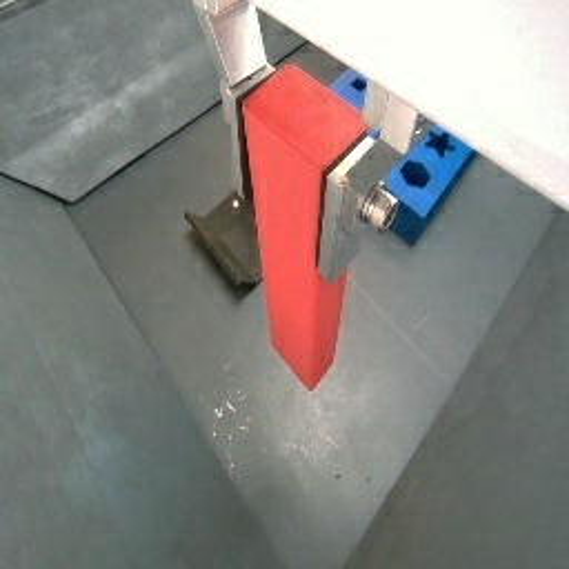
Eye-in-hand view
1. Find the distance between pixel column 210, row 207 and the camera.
Estimated at 53.7 centimeters.
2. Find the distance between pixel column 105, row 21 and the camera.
Estimated at 54.1 centimeters.
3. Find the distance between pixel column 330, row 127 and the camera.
Estimated at 11.5 centimeters.
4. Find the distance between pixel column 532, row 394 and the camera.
Estimated at 34.9 centimeters.
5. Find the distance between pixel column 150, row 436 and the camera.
Estimated at 34.7 centimeters.
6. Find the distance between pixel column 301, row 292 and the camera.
Estimated at 16.1 centimeters.
